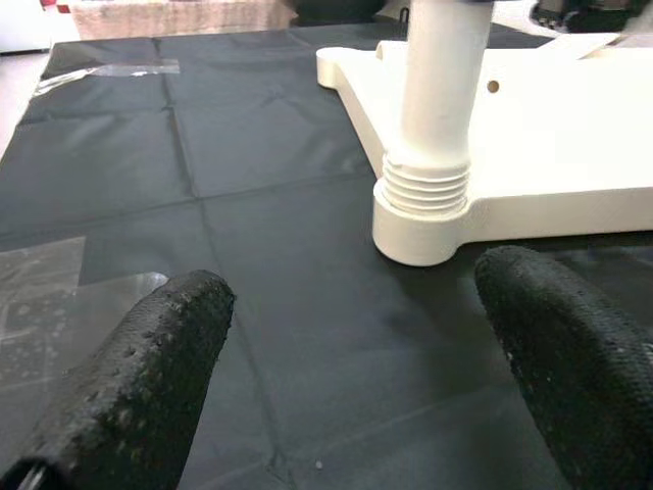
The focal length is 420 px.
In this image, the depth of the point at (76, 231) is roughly 27.8 centimetres.
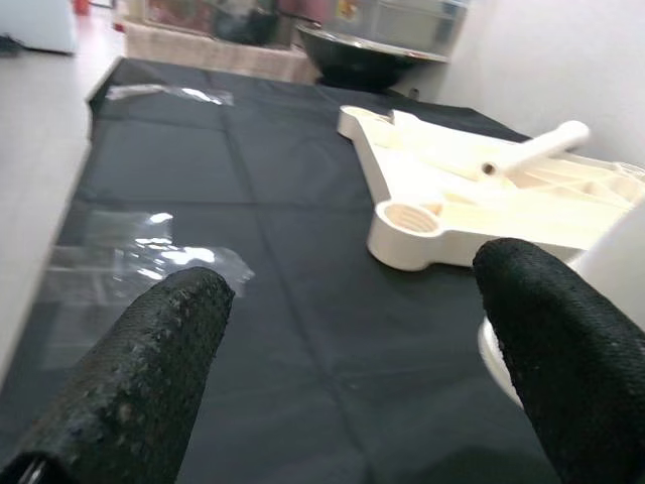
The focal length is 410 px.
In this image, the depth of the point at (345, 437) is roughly 21.7 centimetres.
